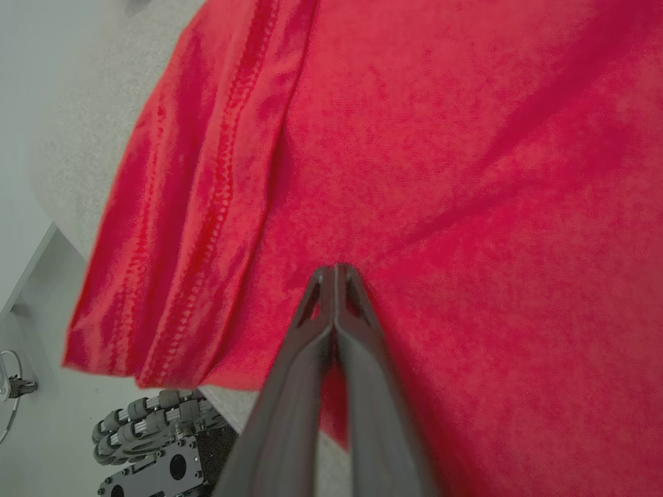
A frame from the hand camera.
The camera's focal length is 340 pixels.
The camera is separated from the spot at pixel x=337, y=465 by 10.7 centimeters.
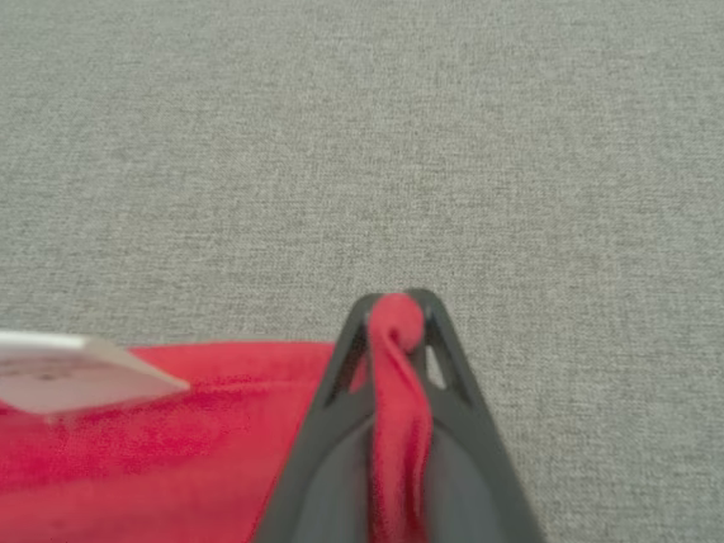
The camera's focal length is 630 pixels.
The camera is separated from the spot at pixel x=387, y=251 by 20.1 centimeters.
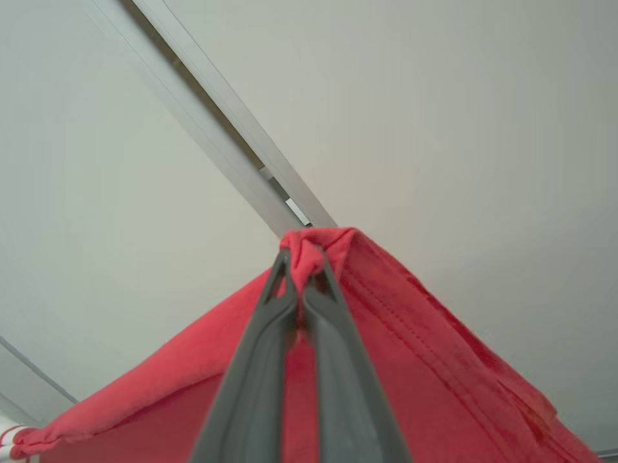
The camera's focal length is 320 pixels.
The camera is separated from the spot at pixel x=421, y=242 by 41.7 centimeters.
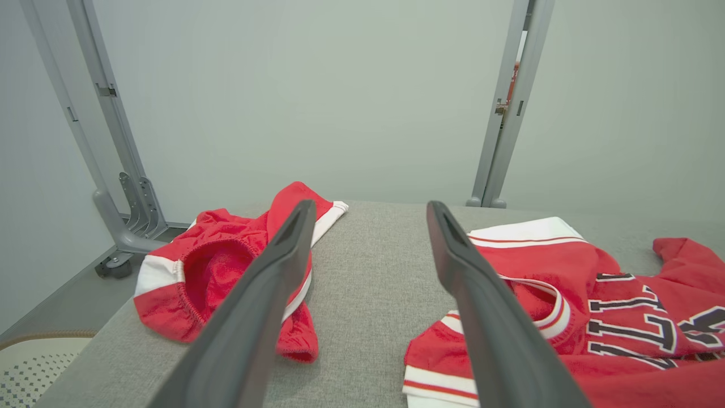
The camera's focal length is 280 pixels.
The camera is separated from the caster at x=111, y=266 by 75.2 centimeters.
